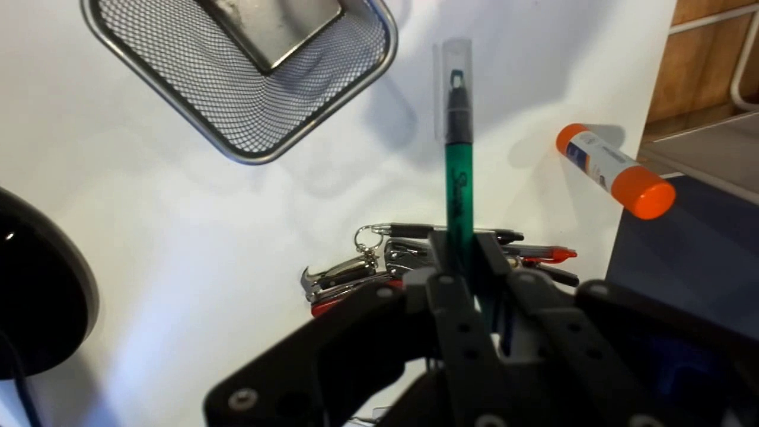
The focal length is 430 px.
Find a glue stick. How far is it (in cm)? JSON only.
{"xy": [617, 169], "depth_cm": 29.0}
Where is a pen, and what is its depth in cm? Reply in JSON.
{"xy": [460, 184], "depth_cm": 15.8}
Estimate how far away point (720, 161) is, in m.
1.002
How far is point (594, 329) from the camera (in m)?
0.098
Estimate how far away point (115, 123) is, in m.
0.299
